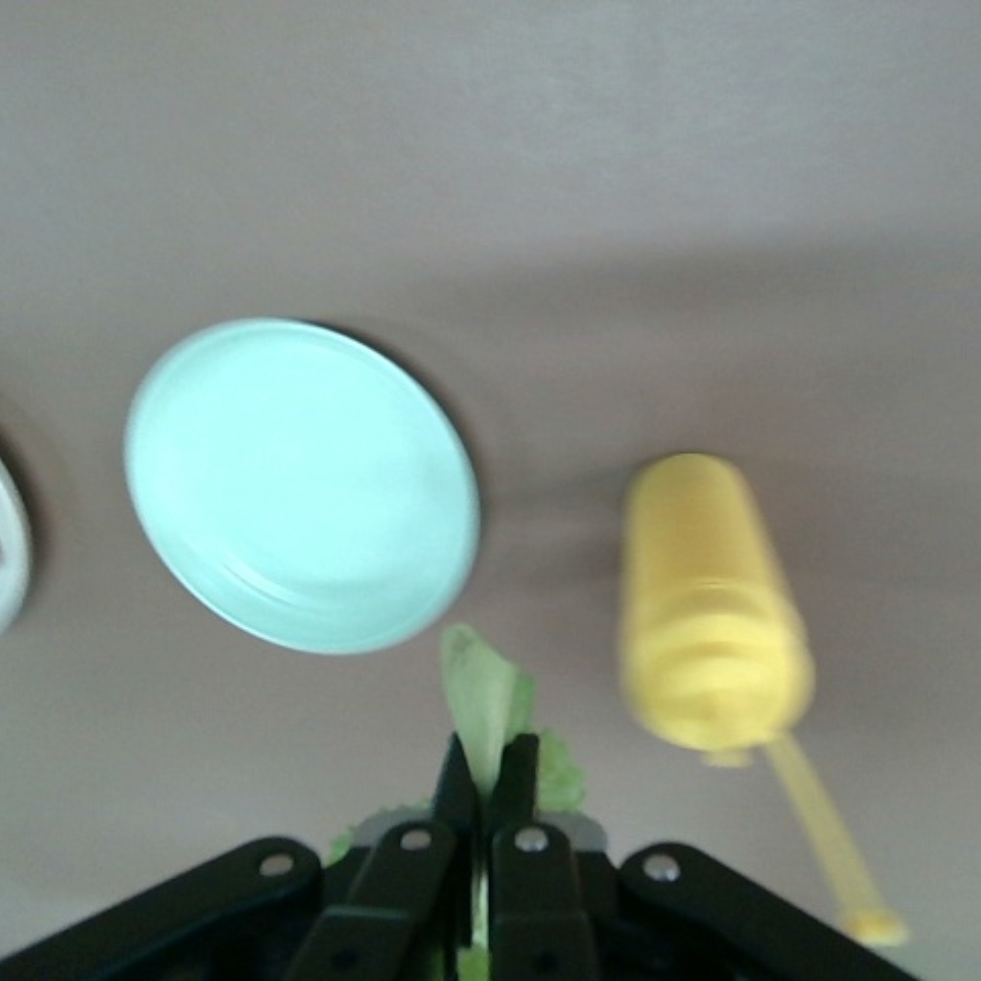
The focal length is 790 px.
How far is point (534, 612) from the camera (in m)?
0.478
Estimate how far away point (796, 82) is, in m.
0.349
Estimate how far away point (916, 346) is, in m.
0.387
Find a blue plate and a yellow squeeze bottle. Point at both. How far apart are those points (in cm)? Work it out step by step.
Blue plate: at (303, 485), depth ≈ 45.8 cm
Yellow squeeze bottle: at (716, 652), depth ≈ 27.1 cm
Difference in the image plane ≈ 20.8 cm
Depth difference = 45.8 − 27.1 = 18.7 cm
Distance = √(difference in the image plane² + depth difference²) = √(20.8² + 18.7²) = 28.0 cm
